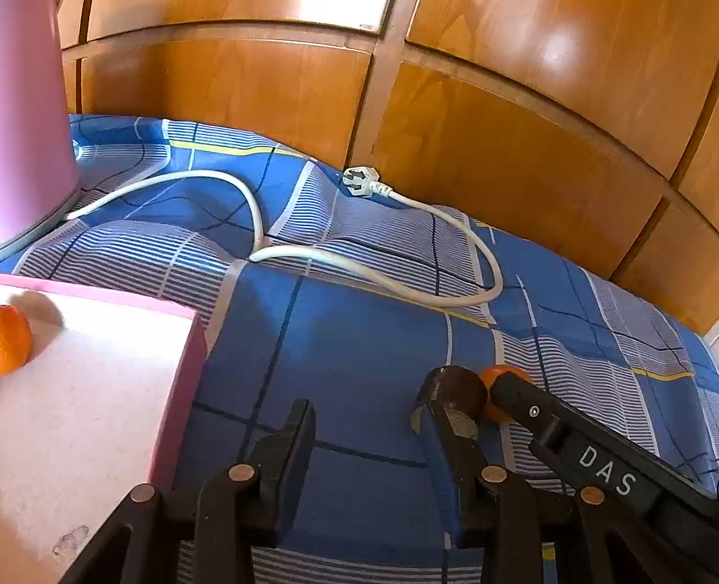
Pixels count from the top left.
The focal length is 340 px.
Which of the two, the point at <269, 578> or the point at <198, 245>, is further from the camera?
The point at <198, 245>

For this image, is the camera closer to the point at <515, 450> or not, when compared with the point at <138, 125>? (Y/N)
Y

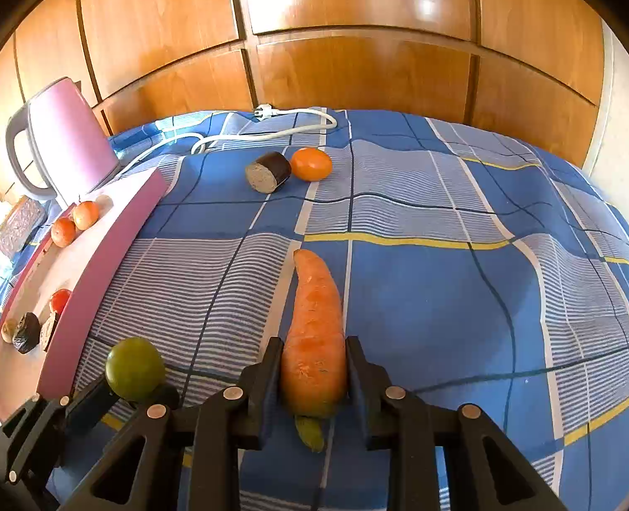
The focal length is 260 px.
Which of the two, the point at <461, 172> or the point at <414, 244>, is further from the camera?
The point at <461, 172>

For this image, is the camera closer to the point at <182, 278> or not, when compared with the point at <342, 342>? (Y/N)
N

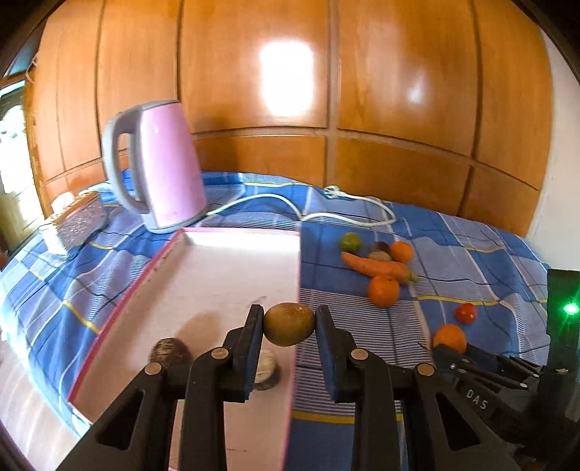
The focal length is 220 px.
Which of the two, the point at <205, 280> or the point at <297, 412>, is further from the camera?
The point at <205, 280>

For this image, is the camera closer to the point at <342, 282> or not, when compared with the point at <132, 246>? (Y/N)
Y

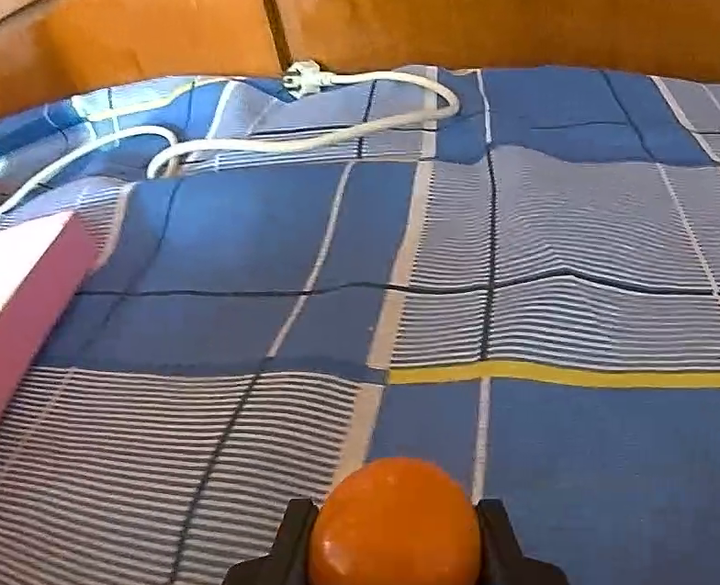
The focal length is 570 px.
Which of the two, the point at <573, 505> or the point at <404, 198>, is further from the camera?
The point at <404, 198>

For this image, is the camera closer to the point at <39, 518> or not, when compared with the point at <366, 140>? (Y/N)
Y

